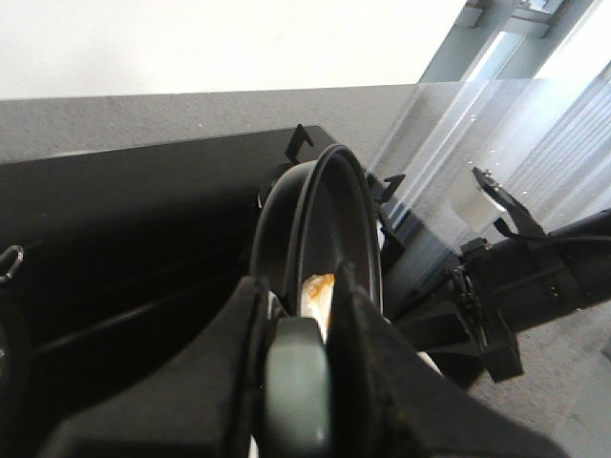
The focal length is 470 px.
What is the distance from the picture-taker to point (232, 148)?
0.613 metres

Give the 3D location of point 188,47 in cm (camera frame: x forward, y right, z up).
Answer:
(61.1, -15.3, 20.8)

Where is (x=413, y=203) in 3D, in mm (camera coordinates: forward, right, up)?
(710, 163, 6)

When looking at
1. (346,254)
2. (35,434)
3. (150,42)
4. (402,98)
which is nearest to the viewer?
(346,254)

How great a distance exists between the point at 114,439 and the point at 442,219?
2.285 ft

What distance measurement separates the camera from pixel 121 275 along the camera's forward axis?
399 mm

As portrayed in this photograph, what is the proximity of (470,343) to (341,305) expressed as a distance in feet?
0.843

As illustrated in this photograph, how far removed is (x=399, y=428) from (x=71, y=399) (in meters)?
0.321

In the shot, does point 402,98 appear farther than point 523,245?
Yes

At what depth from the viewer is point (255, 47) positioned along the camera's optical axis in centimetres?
69.0

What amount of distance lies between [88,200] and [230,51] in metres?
0.318

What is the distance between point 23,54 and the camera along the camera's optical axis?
0.481 metres

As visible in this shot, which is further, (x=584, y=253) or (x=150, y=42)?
(x=150, y=42)

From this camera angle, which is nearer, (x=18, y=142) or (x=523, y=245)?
(x=523, y=245)

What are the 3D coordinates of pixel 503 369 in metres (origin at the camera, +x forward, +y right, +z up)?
(0.285, 0.119, -0.098)

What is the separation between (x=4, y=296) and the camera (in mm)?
330

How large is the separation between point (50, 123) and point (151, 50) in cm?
15.0

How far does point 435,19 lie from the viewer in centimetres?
96.1

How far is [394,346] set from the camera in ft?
0.288

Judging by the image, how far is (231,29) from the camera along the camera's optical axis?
0.634m

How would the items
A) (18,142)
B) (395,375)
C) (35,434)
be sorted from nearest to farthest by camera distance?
(395,375), (35,434), (18,142)

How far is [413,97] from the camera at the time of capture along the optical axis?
1.071 m

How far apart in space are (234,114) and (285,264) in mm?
556
